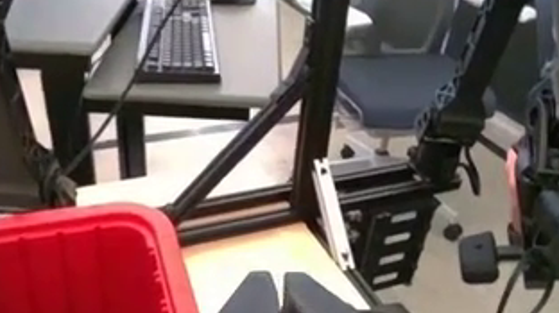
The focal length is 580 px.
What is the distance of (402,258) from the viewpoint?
3.198 feet

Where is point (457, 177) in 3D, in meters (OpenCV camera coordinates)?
(0.283, 0.036, 0.959)

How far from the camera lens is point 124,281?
511mm

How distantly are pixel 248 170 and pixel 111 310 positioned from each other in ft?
1.406

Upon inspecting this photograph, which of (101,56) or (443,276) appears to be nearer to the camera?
(101,56)

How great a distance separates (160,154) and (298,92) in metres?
1.860

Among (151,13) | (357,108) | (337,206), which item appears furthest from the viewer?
(357,108)

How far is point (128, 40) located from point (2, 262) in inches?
30.69

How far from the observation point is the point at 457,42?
2.324 m

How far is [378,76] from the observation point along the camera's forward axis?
213.5cm

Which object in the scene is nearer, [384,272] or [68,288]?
[68,288]

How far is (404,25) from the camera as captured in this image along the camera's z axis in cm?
227.6

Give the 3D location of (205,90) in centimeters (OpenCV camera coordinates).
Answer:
(-13.5, -11.7, 103.8)

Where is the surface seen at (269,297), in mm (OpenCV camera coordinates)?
(-2, 22, 91)

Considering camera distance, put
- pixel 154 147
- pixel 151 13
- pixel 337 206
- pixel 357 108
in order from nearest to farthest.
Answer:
pixel 337 206 < pixel 151 13 < pixel 357 108 < pixel 154 147

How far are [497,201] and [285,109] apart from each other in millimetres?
2017

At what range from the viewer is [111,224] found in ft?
1.602

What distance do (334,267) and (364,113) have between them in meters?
1.215

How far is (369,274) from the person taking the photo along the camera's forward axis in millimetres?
958

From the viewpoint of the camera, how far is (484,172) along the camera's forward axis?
8.903ft

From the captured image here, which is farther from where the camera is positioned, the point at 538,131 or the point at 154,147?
the point at 154,147

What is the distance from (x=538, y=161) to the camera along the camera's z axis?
505 millimetres

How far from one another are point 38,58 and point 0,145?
1.476 ft
